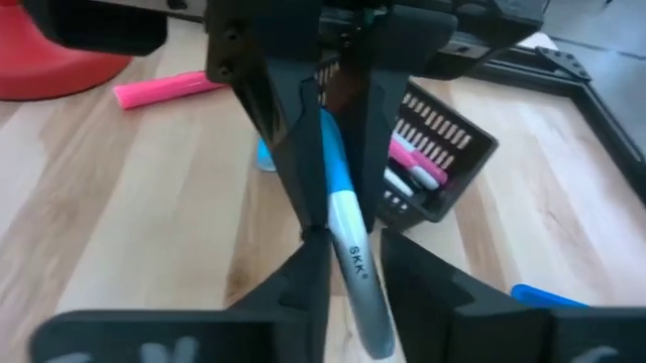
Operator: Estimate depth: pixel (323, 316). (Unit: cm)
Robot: 8.2 centimetres
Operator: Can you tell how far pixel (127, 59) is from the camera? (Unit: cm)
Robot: 29.4 centimetres
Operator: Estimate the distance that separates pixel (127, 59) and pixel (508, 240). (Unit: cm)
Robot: 36.8 centimetres
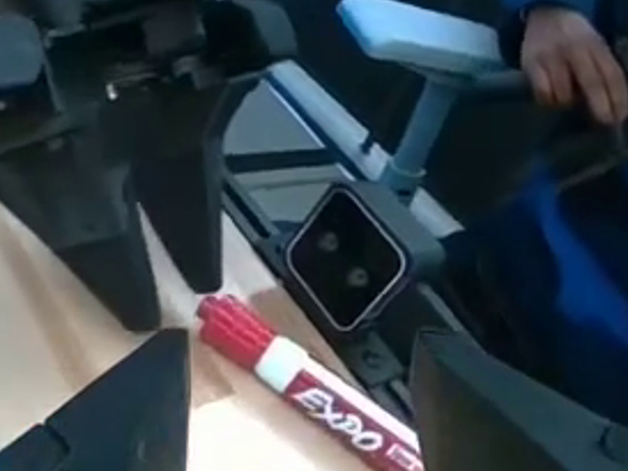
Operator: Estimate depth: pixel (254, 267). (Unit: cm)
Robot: 31.1 centimetres
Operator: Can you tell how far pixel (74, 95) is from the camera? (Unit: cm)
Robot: 19.8 centimetres
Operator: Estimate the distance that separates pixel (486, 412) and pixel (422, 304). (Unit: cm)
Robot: 20.0 centimetres
